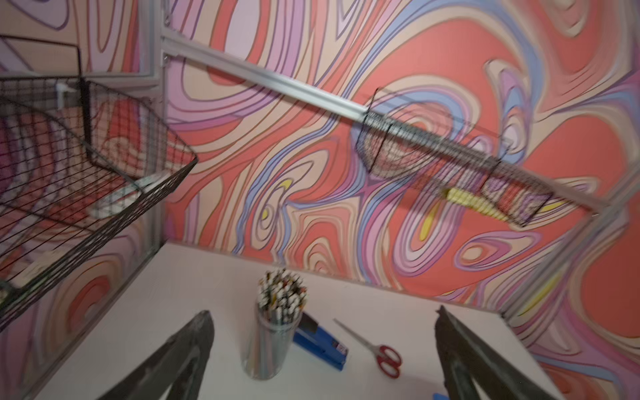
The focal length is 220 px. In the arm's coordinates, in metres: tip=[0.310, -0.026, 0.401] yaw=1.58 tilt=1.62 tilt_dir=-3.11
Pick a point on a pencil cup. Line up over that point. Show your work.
Pencil cup: at (272, 336)
Where the gripper would land: below the image
Gap right in the image ≈ 0.009 m
Gap up in the image ≈ 0.180 m
Image right, in the arm's axes = (cos(yaw), sin(yaw)) = (cos(1.58), sin(1.58)) = (-0.009, 1.000)
Image up, in the arm's axes = (-sin(yaw), cos(yaw)) = (-1.000, -0.009)
Move = gap right · image right + gap up · image up = 0.009 · (-0.009, 1.000) + 0.180 · (-1.000, -0.009) = (-0.180, 0.007) m
Goal = tip + move = (0.310, -0.026) + (-0.180, 0.007) = (0.130, -0.019) m
Distance to move = √((-0.180)² + 0.007²) = 0.180 m
Lined up already (within 0.02 m)? 0.180 ≥ 0.02, so no
